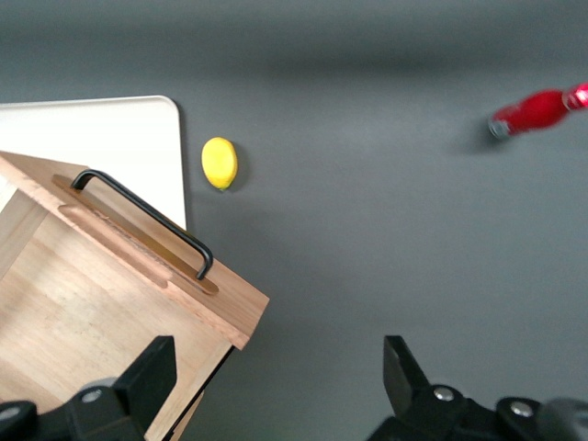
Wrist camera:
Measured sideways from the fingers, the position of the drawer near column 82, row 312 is 8.4 inches left.
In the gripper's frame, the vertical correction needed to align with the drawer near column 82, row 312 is 2.7 inches down.
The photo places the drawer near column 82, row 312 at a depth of 14.2 inches.
